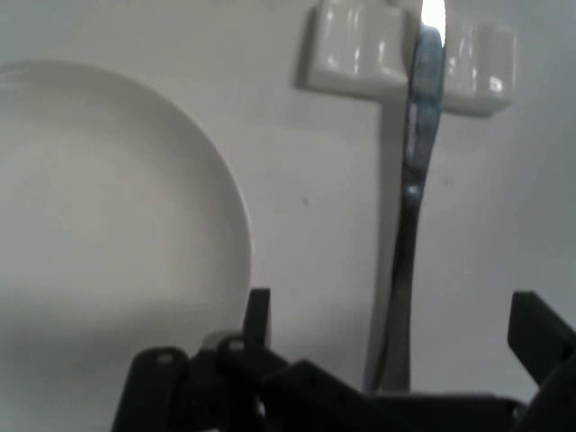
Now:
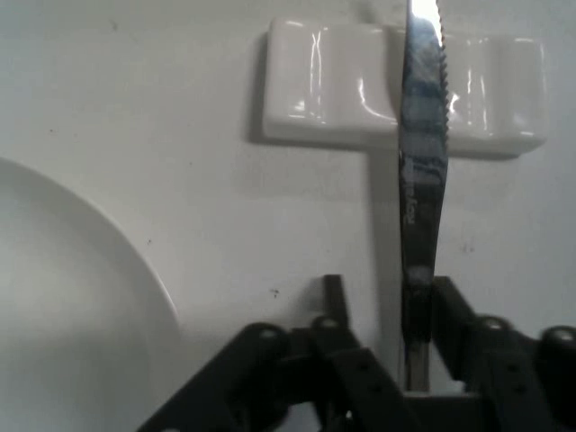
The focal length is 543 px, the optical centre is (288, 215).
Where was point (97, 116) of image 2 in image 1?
[183, 57]
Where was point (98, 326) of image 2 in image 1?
[177, 212]
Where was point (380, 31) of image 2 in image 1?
[400, 13]
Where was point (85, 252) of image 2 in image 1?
[174, 156]
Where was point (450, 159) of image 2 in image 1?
[442, 112]
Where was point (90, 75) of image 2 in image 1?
[180, 25]
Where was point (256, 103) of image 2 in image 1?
[302, 58]
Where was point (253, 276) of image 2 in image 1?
[291, 188]
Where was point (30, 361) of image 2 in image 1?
[125, 233]
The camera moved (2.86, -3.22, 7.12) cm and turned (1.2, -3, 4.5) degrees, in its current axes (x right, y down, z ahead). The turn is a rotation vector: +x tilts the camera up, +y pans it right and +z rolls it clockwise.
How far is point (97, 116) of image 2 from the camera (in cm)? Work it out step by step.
In image 1: (183, 57)
Lens distortion: small
Without the rotation = (183, 57) rotated by (-1.2, 3, -4.5) degrees = (201, 78)
Disparity in x = 201 - 97 = 104 px
Pixels from centre = 201 - 288 = -87 px
Depth = (focal length × move right - pixels from centre × move ahead) / disparity = (543 × 2.86 - (-87) × 7.12) / 104 = (1552.98 - (-619.44)) / 104 = 2172.42 / 104 = 20.9 cm
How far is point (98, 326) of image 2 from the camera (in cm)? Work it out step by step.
In image 1: (177, 212)
Lens distortion: small
Without the rotation = (177, 212) rotated by (-1.2, 3, -4.5) degrees = (207, 231)
Disparity in x = 207 - 98 = 109 px
Pixels from centre = 207 - 288 = -81 px
Depth = (focal length × move right - pixels from centre × move ahead) / disparity = (543 × 2.86 - (-81) × 7.12) / 109 = (1552.98 - (-576.72)) / 109 = 2129.7 / 109 = 19.5 cm
